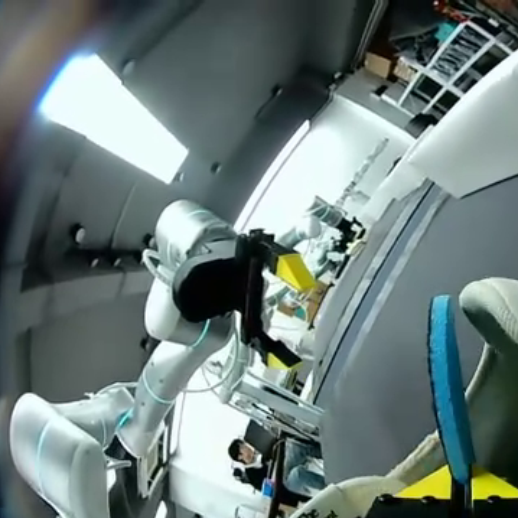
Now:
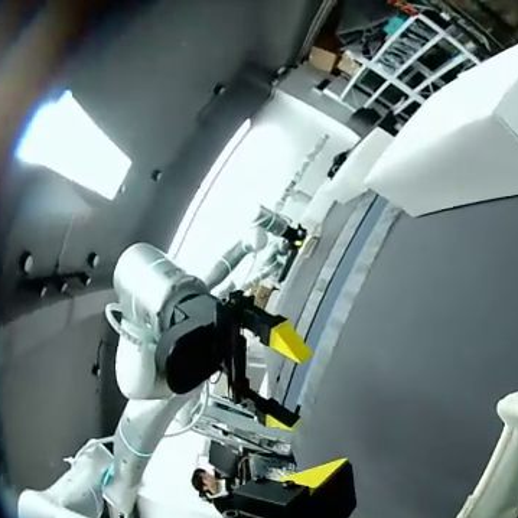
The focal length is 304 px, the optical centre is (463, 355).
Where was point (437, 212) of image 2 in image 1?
[481, 190]
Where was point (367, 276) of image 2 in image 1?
[410, 257]
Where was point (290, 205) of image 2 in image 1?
[349, 204]
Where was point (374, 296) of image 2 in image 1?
[414, 274]
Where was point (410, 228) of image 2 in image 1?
[455, 208]
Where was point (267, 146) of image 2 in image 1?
[326, 147]
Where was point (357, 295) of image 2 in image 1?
[399, 275]
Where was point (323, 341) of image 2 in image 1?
[366, 323]
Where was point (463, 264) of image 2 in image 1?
[499, 231]
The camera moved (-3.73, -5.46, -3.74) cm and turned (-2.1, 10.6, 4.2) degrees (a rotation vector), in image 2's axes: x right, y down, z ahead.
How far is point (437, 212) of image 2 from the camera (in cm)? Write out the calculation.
Match in image 1: (481, 190)
Lens distortion: too large to triangulate
Depth by eye ≈ 54.4 cm
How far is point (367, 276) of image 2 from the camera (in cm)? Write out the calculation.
Match in image 1: (410, 257)
Lens distortion: too large to triangulate
Depth by eye ≈ 68.8 cm
